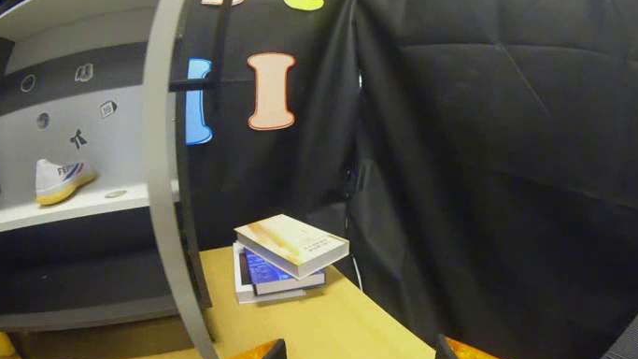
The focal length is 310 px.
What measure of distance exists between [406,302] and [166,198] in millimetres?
957

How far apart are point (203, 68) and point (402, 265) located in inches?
37.17

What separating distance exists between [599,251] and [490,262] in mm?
305

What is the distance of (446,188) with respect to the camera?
78.3 centimetres

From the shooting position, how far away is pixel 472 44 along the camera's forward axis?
64.0 cm

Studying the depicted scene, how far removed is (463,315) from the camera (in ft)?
2.400

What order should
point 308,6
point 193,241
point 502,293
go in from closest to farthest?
point 193,241 < point 502,293 < point 308,6

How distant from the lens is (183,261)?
0.545 ft

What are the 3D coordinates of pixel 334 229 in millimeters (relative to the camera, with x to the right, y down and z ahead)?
(57, 206, 1072)

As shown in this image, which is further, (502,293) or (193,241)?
(502,293)

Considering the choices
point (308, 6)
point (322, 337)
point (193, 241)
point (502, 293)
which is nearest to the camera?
point (193, 241)

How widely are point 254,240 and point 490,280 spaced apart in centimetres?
64.0

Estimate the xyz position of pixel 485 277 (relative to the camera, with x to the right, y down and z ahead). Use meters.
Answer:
(0.454, 0.295, 0.684)

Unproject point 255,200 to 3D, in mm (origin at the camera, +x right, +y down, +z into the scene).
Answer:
(-211, 74, 971)

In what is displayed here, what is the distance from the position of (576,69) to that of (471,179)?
1.429 ft

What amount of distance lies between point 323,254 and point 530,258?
20.25 inches

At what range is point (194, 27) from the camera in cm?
73.9

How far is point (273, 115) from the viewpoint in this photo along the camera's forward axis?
95.4 cm

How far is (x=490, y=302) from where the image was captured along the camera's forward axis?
66.4 centimetres

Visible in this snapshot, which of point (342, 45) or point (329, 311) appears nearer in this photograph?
point (329, 311)

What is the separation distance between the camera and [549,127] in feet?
1.697

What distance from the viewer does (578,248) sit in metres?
0.472

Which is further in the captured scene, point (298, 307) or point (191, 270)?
point (298, 307)
